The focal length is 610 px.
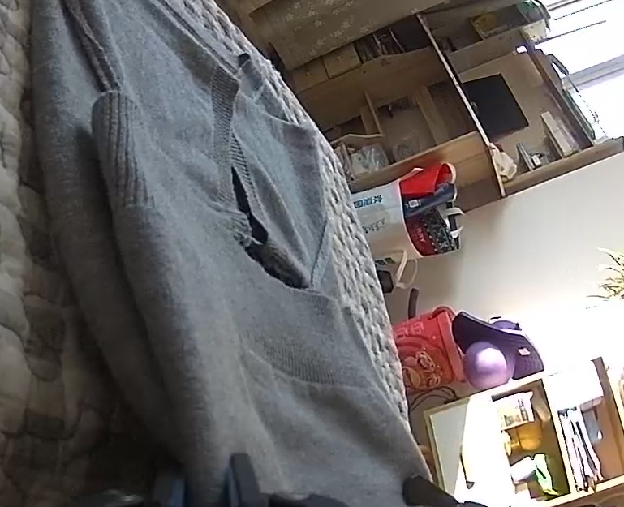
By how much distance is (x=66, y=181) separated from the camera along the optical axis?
19.1 cm

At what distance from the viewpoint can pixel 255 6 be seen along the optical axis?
7.717ft

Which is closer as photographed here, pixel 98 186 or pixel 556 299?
pixel 98 186

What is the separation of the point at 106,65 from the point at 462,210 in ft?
7.363

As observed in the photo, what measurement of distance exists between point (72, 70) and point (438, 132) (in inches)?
95.90

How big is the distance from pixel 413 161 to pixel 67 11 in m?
2.070

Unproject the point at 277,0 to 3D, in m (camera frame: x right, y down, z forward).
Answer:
(-0.107, -1.066, 2.400)

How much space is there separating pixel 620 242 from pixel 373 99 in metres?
1.302

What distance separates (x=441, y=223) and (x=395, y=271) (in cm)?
24.5

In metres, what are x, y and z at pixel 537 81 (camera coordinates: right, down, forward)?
(1.076, -0.814, 2.639)

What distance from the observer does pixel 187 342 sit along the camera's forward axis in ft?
0.519

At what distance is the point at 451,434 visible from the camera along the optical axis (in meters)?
1.757

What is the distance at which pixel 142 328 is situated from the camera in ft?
0.564

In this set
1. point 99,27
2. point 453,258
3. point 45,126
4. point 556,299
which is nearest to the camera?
point 45,126

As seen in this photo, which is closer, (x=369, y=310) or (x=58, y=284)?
(x=58, y=284)

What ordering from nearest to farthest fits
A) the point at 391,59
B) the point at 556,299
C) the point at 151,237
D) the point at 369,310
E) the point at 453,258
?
the point at 151,237 < the point at 369,310 < the point at 556,299 < the point at 453,258 < the point at 391,59

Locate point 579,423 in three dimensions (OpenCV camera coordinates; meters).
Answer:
(0.814, 0.470, 1.634)

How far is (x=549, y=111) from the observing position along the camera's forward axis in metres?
2.516

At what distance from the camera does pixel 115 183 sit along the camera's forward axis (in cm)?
18.4

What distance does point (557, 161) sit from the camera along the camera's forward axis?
2.281 m

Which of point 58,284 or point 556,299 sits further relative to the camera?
point 556,299

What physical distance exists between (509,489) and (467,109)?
4.649 feet

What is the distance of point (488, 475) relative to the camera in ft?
5.437
